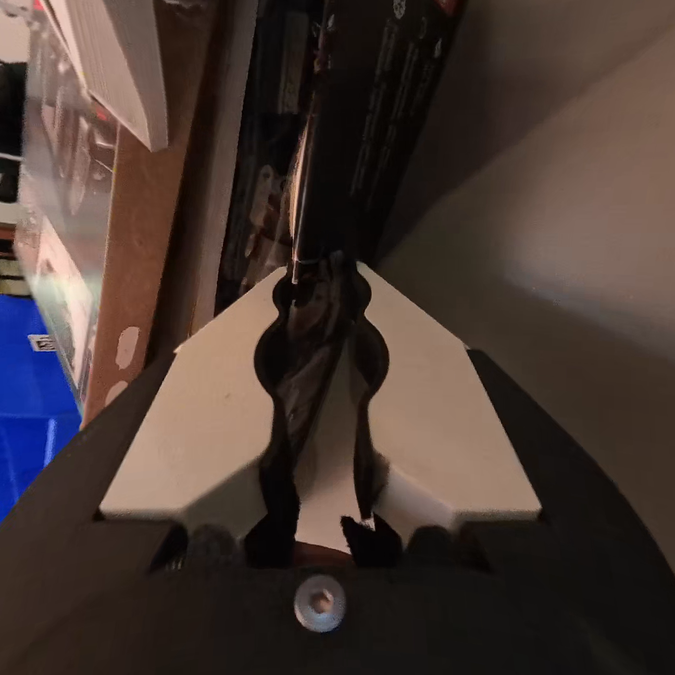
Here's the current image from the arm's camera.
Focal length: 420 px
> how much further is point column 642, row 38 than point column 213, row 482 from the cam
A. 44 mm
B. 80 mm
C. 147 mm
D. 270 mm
A. 44 mm
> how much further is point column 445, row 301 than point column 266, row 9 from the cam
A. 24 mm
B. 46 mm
B. 46 mm
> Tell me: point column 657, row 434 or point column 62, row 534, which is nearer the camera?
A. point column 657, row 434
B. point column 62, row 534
B. point column 62, row 534
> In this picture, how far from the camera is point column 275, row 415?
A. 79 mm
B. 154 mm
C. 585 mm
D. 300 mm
A. 79 mm
